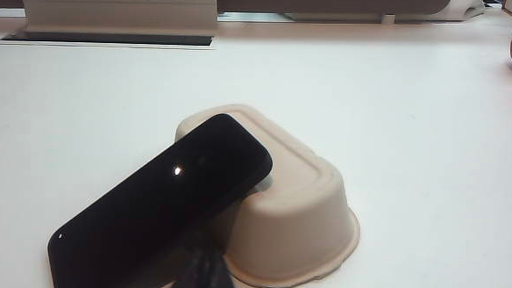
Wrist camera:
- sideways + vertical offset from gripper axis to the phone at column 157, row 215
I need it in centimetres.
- The in-plane displacement from the gripper axis to the phone at column 157, row 215 amounts to 5.4cm to the left and 12.0cm down.
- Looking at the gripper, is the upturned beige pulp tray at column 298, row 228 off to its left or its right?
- For the upturned beige pulp tray at column 298, row 228, it's right.
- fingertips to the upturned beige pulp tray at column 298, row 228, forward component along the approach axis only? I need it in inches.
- Close to 4.9in.
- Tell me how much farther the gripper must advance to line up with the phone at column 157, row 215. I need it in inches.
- Approximately 5.2in.
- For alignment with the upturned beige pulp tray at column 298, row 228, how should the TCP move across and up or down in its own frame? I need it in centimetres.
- Aligning the claw with the upturned beige pulp tray at column 298, row 228 in the gripper's own frame takes 4.1cm to the right and 12.2cm down.
